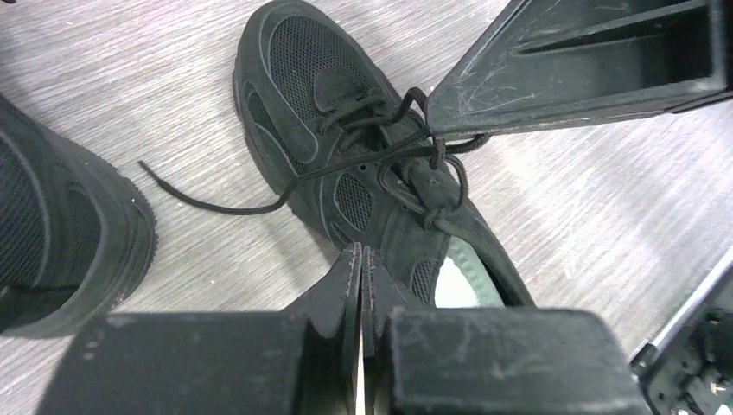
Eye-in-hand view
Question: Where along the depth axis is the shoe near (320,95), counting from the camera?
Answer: Its depth is about 0.203 meters.

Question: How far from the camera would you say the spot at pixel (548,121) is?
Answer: Somewhere near 0.124 meters.

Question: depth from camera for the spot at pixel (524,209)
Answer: It's about 0.315 meters away.

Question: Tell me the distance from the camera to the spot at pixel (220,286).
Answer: 0.236 meters.

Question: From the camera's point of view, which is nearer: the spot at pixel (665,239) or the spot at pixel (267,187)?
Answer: The spot at pixel (267,187), I think.

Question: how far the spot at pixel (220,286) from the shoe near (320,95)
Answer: It's about 0.134 meters.

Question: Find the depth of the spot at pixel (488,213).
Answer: Its depth is about 0.304 meters.

